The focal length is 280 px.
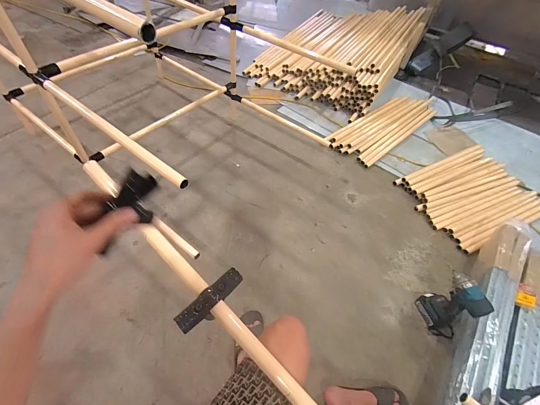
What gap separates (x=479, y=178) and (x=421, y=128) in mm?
525

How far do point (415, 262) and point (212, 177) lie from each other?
0.975 metres

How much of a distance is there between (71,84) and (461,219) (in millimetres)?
2285

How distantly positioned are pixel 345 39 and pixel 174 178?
207.1 centimetres

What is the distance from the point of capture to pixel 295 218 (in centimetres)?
125.7

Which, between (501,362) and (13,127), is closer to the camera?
(501,362)

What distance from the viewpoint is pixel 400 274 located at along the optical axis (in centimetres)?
115.2

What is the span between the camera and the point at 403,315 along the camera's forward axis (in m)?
1.039

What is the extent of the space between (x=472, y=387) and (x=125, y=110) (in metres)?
1.966

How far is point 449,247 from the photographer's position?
124.2 centimetres

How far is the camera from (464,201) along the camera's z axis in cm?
130.9

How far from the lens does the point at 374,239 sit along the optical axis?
4.054ft

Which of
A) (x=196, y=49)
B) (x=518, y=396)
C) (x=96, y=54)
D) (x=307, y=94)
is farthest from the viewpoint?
(x=196, y=49)

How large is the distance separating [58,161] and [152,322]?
890mm

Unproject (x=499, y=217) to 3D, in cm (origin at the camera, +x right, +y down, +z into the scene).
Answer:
(103.4, 7.2, 130.5)

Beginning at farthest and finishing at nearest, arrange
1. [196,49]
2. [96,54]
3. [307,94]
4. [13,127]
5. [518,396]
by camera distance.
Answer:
[196,49] → [307,94] → [13,127] → [96,54] → [518,396]

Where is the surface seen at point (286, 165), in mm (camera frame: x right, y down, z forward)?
(83, -187, 1467)

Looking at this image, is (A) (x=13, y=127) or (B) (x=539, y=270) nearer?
(B) (x=539, y=270)

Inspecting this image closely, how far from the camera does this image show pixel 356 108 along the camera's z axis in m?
1.728

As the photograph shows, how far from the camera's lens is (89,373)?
814mm

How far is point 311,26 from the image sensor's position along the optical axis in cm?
249.1

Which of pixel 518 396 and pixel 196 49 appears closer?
pixel 518 396

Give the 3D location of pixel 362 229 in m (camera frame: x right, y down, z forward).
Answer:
(0.409, 0.120, 1.259)
